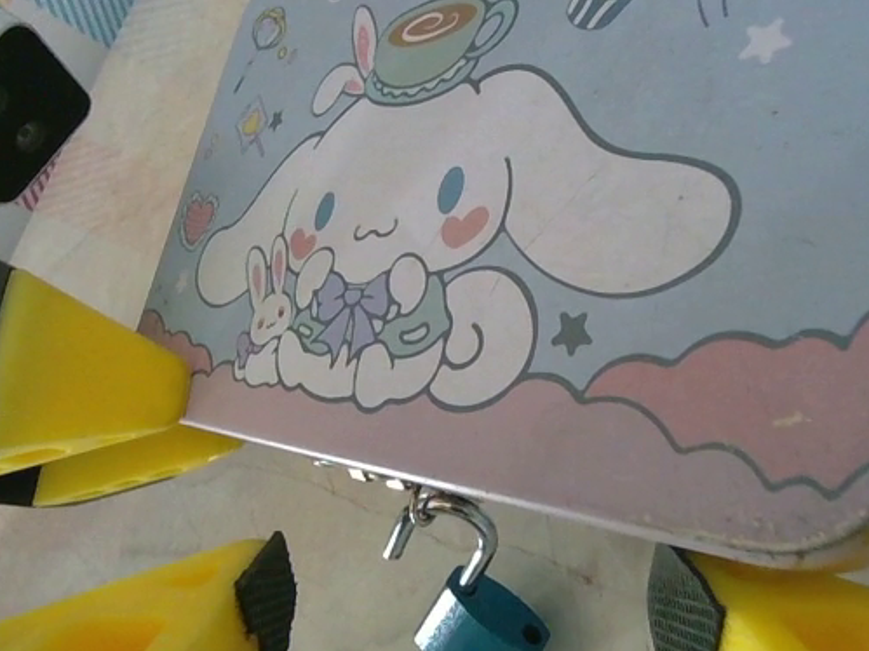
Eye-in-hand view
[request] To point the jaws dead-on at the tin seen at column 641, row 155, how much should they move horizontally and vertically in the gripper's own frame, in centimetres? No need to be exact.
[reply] Go 2 cm right and 5 cm up.
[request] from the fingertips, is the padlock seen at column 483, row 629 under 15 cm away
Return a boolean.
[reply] true
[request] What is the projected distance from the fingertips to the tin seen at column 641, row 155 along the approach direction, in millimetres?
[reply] 18 mm.
